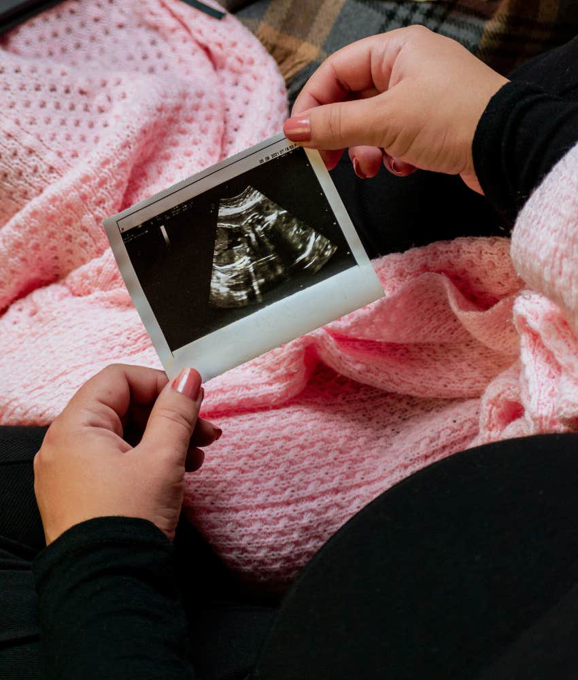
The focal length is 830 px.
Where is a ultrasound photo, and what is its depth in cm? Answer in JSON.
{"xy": [241, 258], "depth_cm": 41.3}
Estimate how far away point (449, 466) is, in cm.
31.6
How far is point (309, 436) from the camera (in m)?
0.428
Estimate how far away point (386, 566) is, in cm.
30.5
